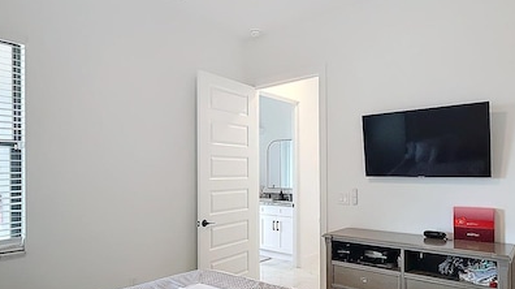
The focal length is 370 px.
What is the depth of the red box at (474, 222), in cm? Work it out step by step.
Opposite edges: (452, 224), (495, 224)
Physical size ≈ 31.3 cm
Size in pixels = 495 - 452 = 43 px
Depth = focal length × physical size / size in pixels = 370 × 31.3 / 43 = 269.3 cm
